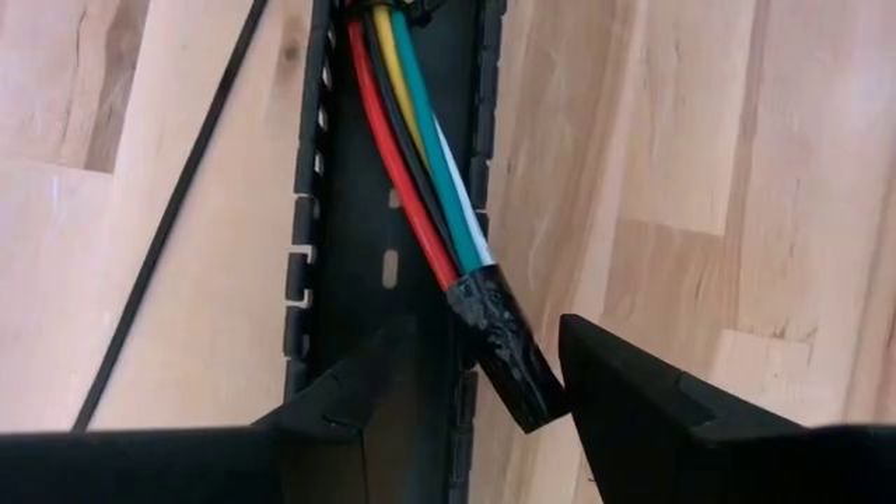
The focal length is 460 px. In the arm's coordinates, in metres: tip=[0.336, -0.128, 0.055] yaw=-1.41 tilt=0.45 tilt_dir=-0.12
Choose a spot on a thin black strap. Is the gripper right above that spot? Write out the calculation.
Thin black strap: at (178, 195)
Going straight down, the gripper lands at: (493, 335)
Gap right in the picture ≈ -0.097 m
Gap up in the picture ≈ 0.044 m
Picture right, in the arm's axes = (cos(yaw), sin(yaw)) = (cos(-1.41), sin(-1.41)) = (0.160, -0.987)
Picture up, in the arm's axes = (-sin(yaw), cos(yaw)) = (0.987, 0.160)
Move = gap right · picture right + gap up · picture up = -0.097 · (0.160, -0.987) + 0.044 · (0.987, 0.160) = (0.028, 0.103) m
Goal = tip + move = (0.336, -0.128) + (0.028, 0.103) = (0.364, -0.025) m
Distance to move = √(0.028² + 0.103²) = 0.107 m
Lined up (within 0.02 m)? 0.107 ≥ 0.02, so no
